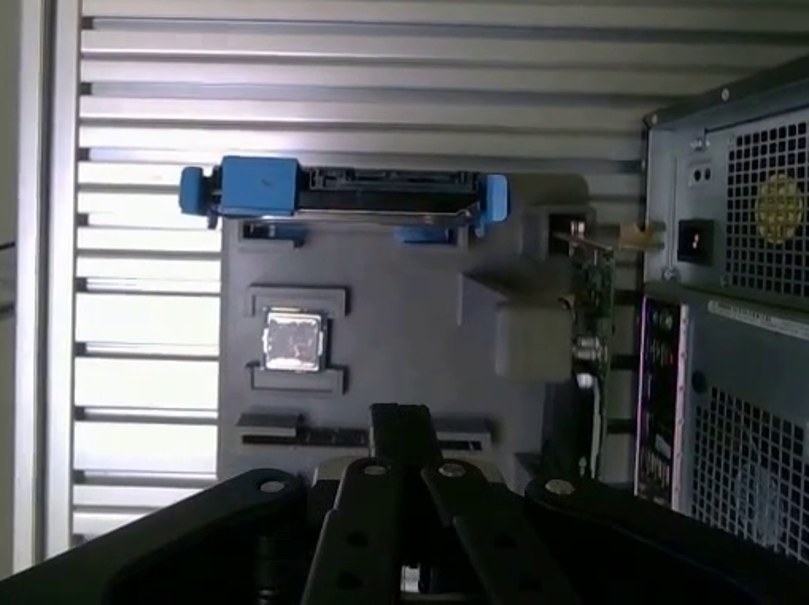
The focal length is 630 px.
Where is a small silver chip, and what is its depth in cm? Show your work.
Location: (293, 334)
Edge pixels: (263, 339), (325, 339)
Span in pixels = 325 - 263 = 62 px
Real span ≈ 3.5 cm
Distance from the camera = focal length * real span / span in pixels = 630 * 3.5 / 62 = 35.6 cm
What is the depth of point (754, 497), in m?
0.268
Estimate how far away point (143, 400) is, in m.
0.380
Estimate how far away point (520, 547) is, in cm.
8.5
